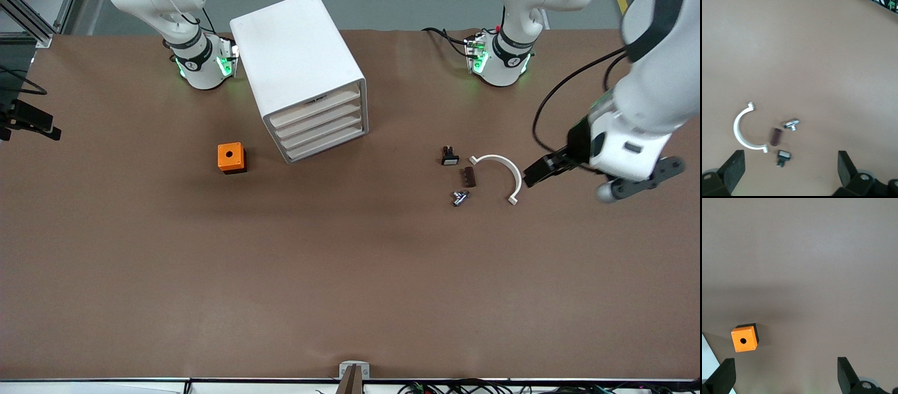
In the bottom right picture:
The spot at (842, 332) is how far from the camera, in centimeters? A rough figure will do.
Close to 65 cm.
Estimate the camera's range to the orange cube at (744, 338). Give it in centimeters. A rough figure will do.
The orange cube at (744, 338) sits about 61 cm away.
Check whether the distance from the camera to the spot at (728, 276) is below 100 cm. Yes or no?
yes
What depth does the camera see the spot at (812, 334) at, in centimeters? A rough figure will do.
Depth: 66 cm.
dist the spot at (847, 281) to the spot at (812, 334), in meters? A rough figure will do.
My estimate is 0.24 m.
